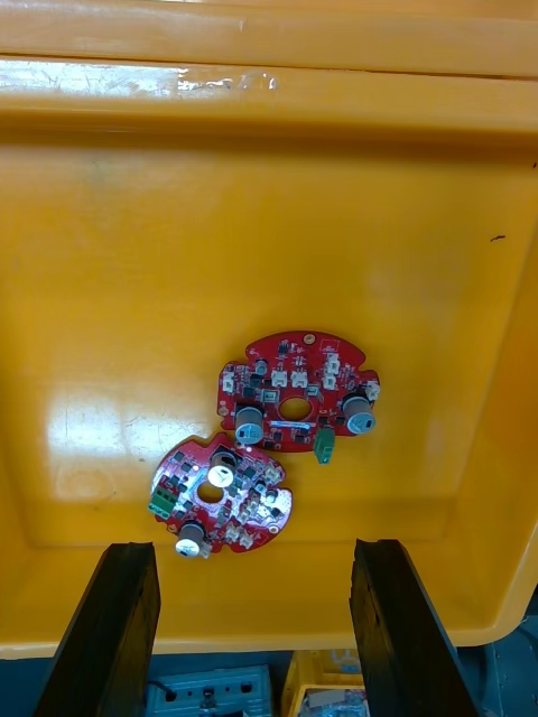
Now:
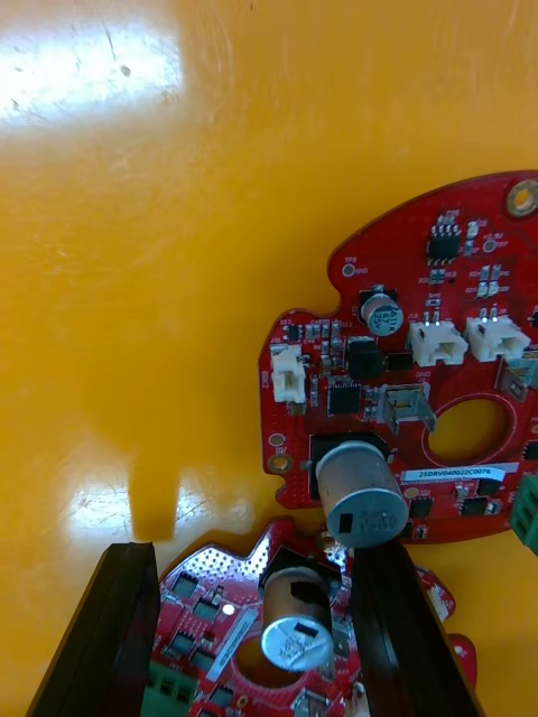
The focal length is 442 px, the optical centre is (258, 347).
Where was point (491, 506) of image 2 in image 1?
[306, 439]
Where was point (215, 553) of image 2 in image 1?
[193, 445]
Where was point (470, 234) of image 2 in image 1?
[292, 346]
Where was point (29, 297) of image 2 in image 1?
[139, 342]
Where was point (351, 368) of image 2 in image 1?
[250, 382]
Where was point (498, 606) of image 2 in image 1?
[310, 483]
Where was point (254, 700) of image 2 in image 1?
[201, 508]
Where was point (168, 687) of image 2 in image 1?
[167, 497]
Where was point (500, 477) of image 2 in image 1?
[307, 428]
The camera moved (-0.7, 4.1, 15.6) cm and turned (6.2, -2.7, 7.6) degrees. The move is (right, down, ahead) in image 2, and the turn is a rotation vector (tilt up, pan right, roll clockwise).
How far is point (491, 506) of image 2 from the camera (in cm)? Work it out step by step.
In image 1: (306, 439)
Lens distortion: small
Without the rotation = (306, 439) rotated by (-6.2, 2.7, -7.6) degrees = (344, 482)
Disparity in x = 344 − 491 = -147 px
Pixels from centre = 344 − 258 = 86 px
Depth = (focal length × move right − pixels from centre × move ahead) ÷ disparity = (442 × (-0.7) − 86 × 15.6) ÷ (-147) = (-309.4 − 1341.6) ÷ (-147) = -1651 ÷ (-147) = 11.2 cm
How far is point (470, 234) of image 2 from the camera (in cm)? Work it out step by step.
In image 1: (292, 346)
Lens distortion: small
Without the rotation = (292, 346) rotated by (-6.2, 2.7, -7.6) degrees = (316, 388)
Disparity in x = 316 − 470 = -154 px
Pixels from centre = 316 − 258 = 58 px
Depth = (focal length × move right − pixels from centre × move ahead) ÷ disparity = (442 × (-0.7) − 58 × 15.6) ÷ (-154) = (-309.4 − 904.8) ÷ (-154) = -1214.2 ÷ (-154) = 7.9 cm
